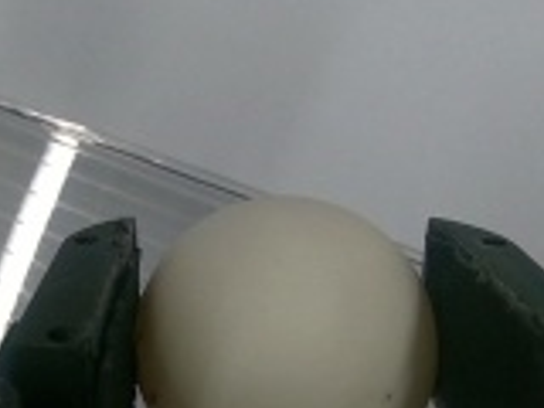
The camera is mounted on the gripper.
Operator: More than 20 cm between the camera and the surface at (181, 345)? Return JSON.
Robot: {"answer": false}
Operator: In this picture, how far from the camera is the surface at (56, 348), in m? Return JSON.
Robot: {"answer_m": 0.070}
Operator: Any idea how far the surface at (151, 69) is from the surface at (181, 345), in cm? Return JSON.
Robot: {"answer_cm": 17.3}
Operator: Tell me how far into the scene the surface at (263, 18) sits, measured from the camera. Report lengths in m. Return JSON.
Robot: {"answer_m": 0.238}
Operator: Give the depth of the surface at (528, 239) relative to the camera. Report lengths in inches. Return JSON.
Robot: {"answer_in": 9.1}
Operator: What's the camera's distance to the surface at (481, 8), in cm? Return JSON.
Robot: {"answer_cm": 23.3}
